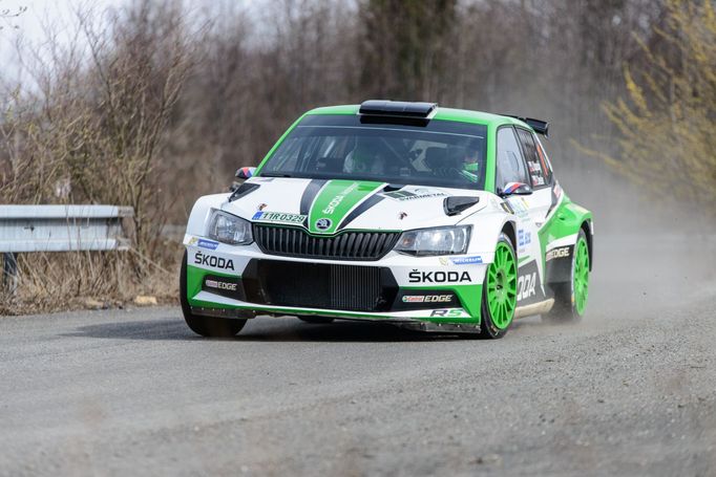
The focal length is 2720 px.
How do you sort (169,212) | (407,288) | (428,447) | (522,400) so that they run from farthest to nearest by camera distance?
1. (169,212)
2. (407,288)
3. (522,400)
4. (428,447)

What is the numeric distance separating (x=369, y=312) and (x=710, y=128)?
26367 millimetres

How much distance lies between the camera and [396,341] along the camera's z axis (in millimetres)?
18062

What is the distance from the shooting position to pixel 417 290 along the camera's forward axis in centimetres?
1709

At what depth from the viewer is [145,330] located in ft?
63.6

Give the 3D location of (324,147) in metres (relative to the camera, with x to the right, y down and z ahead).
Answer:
(-0.24, -0.66, 19.73)

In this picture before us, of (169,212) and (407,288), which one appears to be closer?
(407,288)

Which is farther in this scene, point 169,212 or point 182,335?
point 169,212

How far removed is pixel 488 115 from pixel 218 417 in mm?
9880

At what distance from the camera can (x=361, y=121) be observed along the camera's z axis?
66.4ft

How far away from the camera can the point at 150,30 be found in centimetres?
2827

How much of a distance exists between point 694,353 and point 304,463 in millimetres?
7684

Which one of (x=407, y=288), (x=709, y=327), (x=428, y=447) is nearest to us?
(x=428, y=447)

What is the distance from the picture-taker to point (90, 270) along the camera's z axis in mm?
24297

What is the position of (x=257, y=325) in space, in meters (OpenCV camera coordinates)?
(-0.77, 0.67, 20.87)

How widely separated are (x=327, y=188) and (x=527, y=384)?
466 cm

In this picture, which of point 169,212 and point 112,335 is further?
point 169,212

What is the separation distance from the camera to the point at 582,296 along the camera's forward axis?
22.8 m

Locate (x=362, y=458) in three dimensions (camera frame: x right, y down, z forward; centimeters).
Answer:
(2, 78, 968)

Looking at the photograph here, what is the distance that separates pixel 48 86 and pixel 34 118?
1.87 feet

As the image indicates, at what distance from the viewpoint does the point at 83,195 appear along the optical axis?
26.6 meters

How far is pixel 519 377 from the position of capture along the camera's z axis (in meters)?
14.1

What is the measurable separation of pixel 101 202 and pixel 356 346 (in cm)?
962
